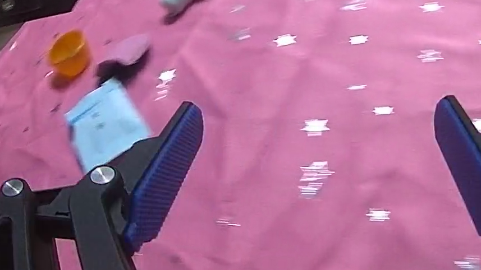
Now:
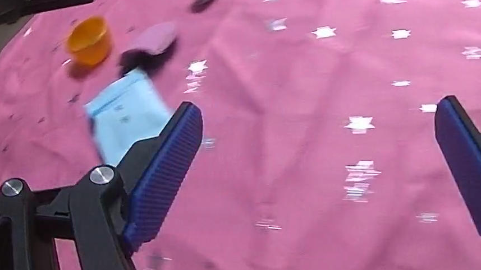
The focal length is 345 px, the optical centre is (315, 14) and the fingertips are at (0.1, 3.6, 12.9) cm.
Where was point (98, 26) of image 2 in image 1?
[77, 39]
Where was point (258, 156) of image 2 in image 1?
[220, 158]
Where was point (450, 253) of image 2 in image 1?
[401, 249]
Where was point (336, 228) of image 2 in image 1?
[292, 225]
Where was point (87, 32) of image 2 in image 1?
[67, 45]
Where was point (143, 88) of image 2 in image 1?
[118, 96]
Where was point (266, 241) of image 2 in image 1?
[227, 237]
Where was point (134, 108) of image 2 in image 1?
[108, 115]
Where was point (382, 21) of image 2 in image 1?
[342, 28]
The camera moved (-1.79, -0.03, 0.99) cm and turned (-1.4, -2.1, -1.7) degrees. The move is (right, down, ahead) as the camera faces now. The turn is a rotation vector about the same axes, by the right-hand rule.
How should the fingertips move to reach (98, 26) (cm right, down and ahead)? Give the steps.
Same point in image 1: (77, 39)
Lens distortion: too large to triangulate
Depth ≈ 24.6 cm
Right of the camera ≈ -18.0 cm
Down from the camera ≈ 1.0 cm
Offset = (right, down, depth) - fingertips = (-18.0, 1.0, 24.6) - (0.1, 3.6, 12.9) = (-18.1, -2.6, 11.7) cm
Is that point where the fingertips would close? no
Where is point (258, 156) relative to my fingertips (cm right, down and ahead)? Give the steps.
Same point in image 1: (220, 158)
Lens distortion: too large to triangulate
Depth ≈ 16.3 cm
Right of the camera ≈ -2.9 cm
Down from the camera ≈ 7.2 cm
Offset = (right, down, depth) - fingertips = (-2.9, 7.2, 16.3) - (0.1, 3.6, 12.9) = (-3.0, 3.6, 3.4) cm
Is that point where the fingertips would close? no
